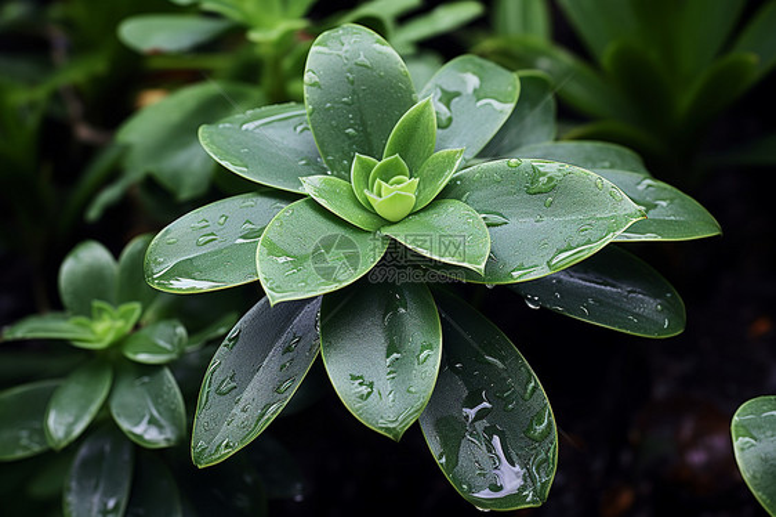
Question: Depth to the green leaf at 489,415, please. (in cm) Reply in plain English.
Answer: That's 26 centimeters.

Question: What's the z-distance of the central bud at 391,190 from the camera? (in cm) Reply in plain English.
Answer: That's 26 centimeters.

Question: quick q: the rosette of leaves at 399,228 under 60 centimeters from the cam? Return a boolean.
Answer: true

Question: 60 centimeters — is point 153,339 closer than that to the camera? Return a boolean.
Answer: true

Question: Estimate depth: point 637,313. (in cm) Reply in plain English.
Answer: I'd estimate 27 centimeters.

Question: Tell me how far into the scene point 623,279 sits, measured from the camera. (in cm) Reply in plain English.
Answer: Roughly 28 centimeters from the viewpoint.

